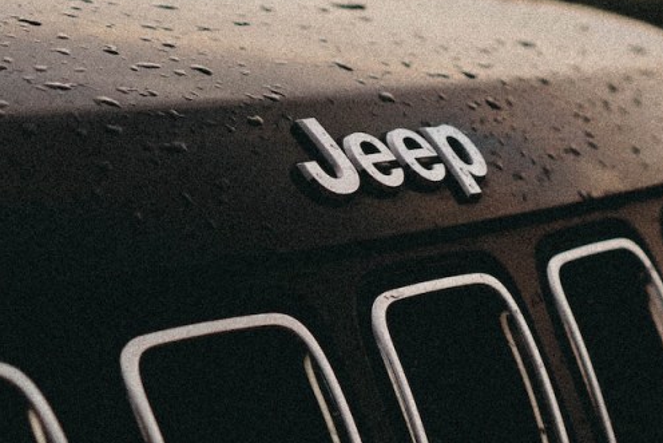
Question: What is the Euclidean distance between the jeep badge seen at x=389, y=159 and the chrome grille slot seen at x=642, y=387? Use a full sentence.
Answer: Measured in 3D, the distance from the jeep badge seen at x=389, y=159 to the chrome grille slot seen at x=642, y=387 is 0.230 meters.

Question: Estimate depth: the jeep badge seen at x=389, y=159. Use a full sentence.
Answer: The jeep badge seen at x=389, y=159 lies at roughly 1.103 meters from the camera.

